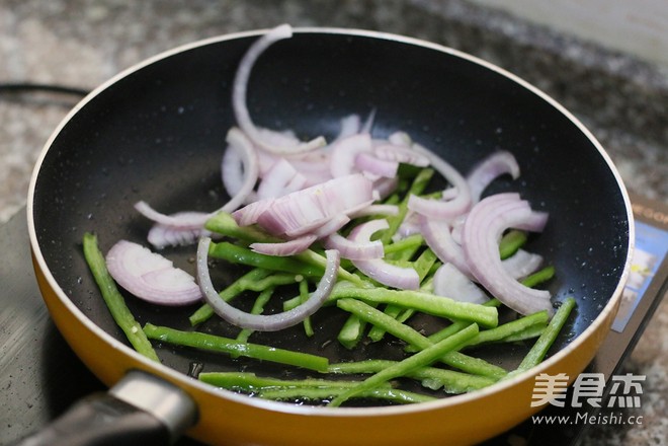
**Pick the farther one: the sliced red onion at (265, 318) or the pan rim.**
the sliced red onion

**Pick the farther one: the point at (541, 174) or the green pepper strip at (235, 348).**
the point at (541, 174)

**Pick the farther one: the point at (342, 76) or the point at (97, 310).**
the point at (342, 76)

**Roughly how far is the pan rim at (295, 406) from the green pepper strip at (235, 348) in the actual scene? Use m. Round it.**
roughly 0.09 meters

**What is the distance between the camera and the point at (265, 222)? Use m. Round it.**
roughly 0.58 meters

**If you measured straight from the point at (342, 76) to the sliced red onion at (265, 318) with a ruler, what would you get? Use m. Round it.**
roughly 0.20 meters

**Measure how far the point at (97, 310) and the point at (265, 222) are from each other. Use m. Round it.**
roughly 0.10 meters

